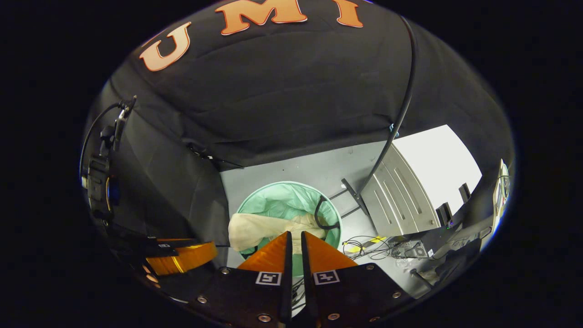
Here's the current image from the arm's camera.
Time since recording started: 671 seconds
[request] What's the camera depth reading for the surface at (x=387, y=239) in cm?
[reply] 67.7
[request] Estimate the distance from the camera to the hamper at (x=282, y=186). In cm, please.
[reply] 58.0
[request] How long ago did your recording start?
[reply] The recording started 671 seconds ago.
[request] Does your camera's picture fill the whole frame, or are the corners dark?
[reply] The corners are black, because the wide fisheye view appears as a rounded area in the middle.
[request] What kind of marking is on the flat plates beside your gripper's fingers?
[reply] There are small square black-and-white markers on them, like printed tags.
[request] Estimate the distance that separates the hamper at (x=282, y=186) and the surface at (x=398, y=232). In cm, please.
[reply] 59.8
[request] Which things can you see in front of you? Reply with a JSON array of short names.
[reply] ["round green bin", "beige cloth", "white and grey cabinet-like object", "black fabric backdrop", "large letters", "cables", "orange gripper fingers"]
